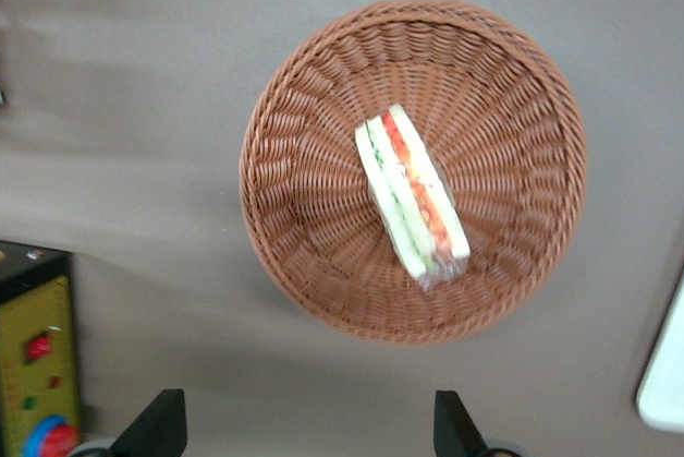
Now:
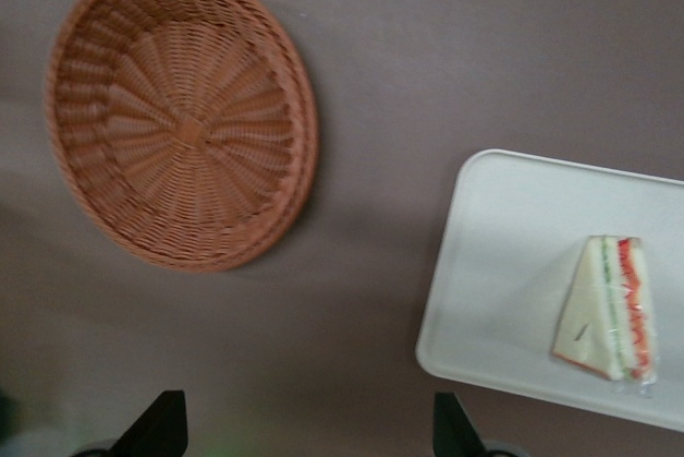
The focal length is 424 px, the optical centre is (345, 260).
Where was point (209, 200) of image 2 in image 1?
hidden
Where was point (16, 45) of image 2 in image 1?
[179, 96]
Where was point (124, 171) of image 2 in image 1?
[311, 233]
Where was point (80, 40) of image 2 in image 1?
[290, 91]
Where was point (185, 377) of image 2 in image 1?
[359, 448]
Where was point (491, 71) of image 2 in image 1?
out of view
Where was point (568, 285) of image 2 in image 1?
out of view
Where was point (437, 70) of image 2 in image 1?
out of view
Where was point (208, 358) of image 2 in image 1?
[388, 425]
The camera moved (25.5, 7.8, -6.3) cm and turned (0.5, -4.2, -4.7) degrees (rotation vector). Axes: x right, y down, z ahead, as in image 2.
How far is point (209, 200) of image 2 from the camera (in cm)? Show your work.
Same point in image 1: hidden, so can't triangulate
Depth by eye: about 47.9 cm
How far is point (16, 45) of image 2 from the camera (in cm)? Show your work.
Same point in image 1: (179, 96)
Lens distortion: small
With the camera's turn undone = (179, 96) rotated by (-0.5, 4.2, 4.7) degrees = (228, 93)
Parallax in x = 228 - 16 = 212 px
Pixels from centre = 228 - 345 = -117 px
Depth = (focal length * move right - pixels from centre * move ahead) / parallax = (424 * 25.5 - (-117) * (-6.3)) / 212 = (10812 - 737.1) / 212 = 10074.9 / 212 = 47.5 cm
